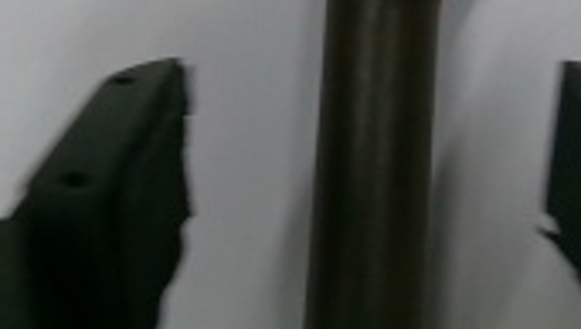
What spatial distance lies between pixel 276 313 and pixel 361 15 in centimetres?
5.4

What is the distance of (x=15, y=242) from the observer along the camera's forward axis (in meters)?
0.070

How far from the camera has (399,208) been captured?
11.6cm

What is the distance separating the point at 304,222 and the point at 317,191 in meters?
0.011

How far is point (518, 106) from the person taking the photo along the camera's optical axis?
0.123m

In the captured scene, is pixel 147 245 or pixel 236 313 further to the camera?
pixel 236 313

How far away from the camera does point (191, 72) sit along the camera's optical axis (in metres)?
0.134

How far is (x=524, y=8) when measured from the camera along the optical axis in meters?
0.122

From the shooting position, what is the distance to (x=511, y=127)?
0.404ft

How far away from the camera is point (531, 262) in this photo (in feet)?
0.404

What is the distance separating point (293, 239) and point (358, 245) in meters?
0.023

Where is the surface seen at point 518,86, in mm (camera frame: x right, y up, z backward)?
(39, 13, -123)

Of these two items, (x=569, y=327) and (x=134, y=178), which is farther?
(x=569, y=327)

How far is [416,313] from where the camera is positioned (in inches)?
4.54

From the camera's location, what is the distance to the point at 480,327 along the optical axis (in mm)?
125

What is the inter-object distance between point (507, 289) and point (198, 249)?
55mm

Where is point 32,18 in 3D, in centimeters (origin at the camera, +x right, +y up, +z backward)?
(-5.0, 2.8, -14.2)

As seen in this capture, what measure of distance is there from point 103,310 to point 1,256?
0.039ft

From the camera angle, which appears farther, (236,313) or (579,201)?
(236,313)

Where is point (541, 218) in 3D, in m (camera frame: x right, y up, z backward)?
(0.042, -0.009, -0.122)

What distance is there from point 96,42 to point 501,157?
0.252 ft
